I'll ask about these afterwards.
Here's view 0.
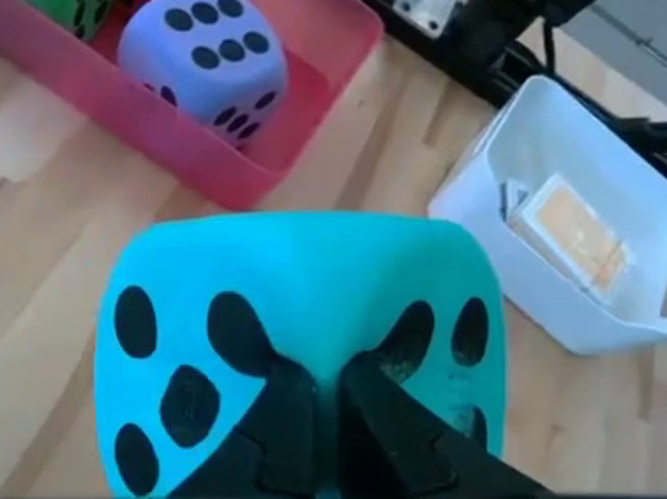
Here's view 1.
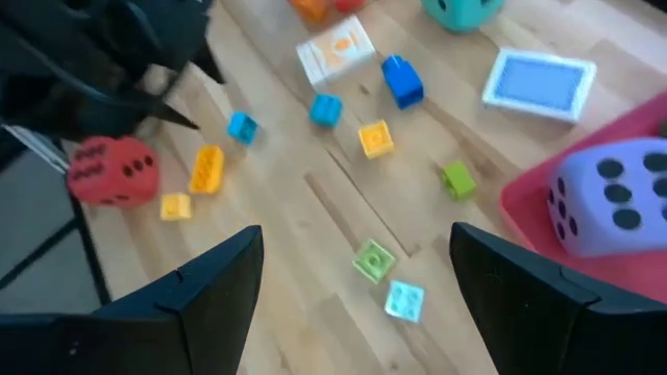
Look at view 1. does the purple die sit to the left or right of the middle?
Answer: Right
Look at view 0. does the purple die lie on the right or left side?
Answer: Left
